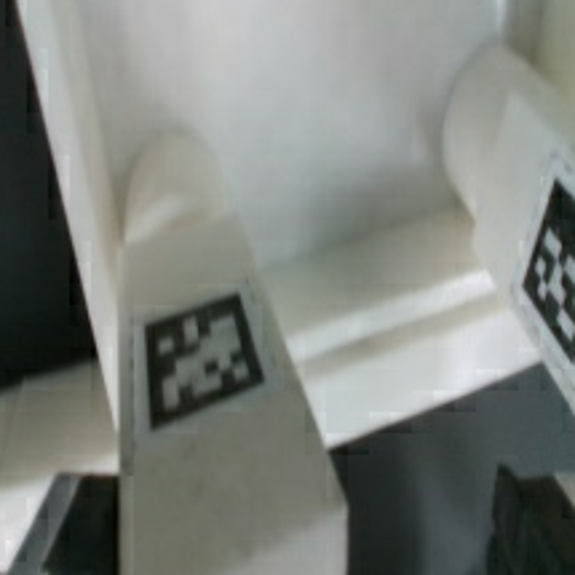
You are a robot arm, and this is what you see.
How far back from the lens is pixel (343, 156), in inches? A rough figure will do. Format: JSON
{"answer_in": 6}
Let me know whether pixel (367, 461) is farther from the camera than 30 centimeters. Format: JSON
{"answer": false}
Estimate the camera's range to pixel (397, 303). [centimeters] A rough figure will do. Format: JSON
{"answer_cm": 15}
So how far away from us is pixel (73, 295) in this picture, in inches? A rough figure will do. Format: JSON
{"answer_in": 6}
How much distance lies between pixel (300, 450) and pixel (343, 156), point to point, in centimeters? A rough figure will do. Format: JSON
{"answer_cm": 10}
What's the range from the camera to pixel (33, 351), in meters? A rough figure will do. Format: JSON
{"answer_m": 0.15}
